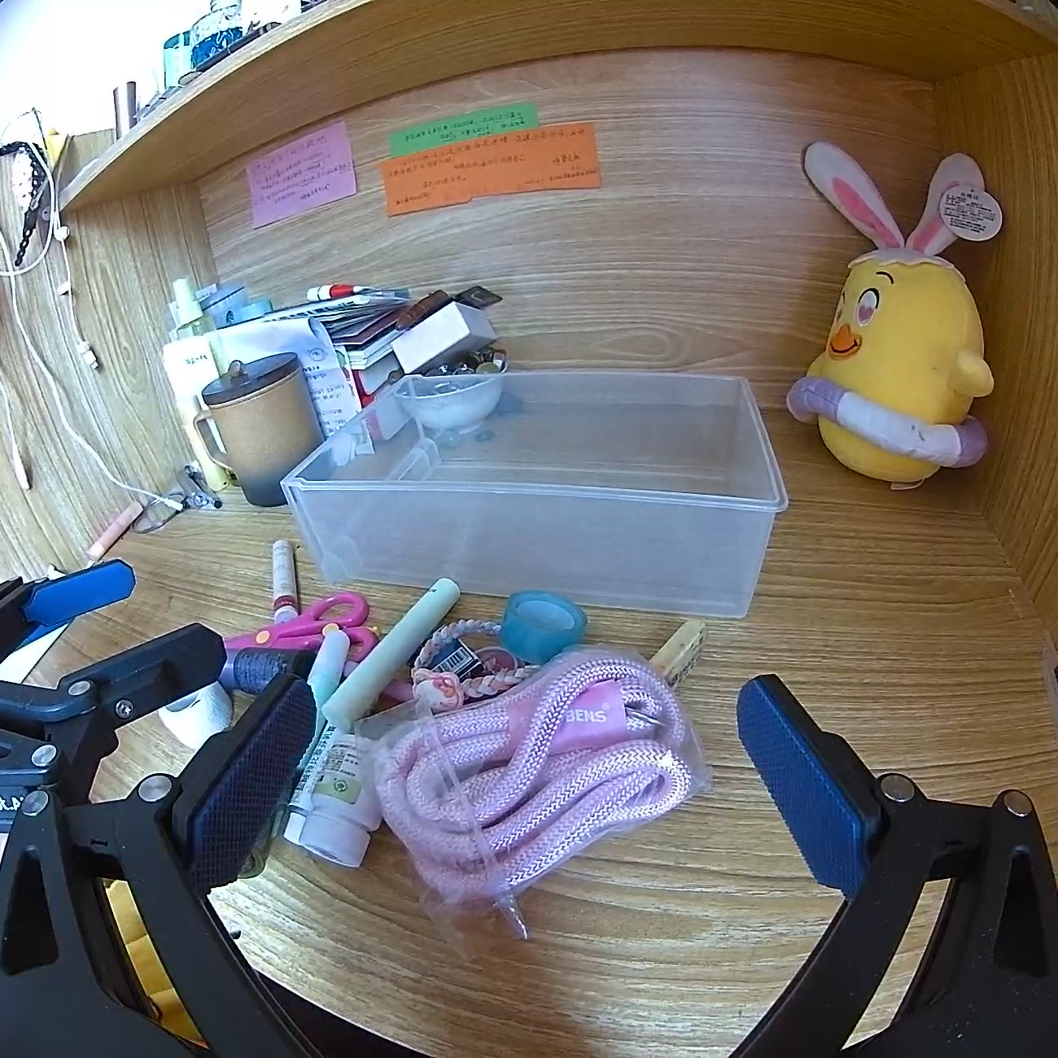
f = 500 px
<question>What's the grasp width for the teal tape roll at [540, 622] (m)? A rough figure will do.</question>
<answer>0.04 meters</answer>
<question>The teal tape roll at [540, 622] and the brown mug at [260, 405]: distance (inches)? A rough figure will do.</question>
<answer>11 inches</answer>
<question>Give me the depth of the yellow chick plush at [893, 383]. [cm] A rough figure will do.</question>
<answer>25 centimeters</answer>
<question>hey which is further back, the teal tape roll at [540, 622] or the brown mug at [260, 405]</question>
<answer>the brown mug</answer>
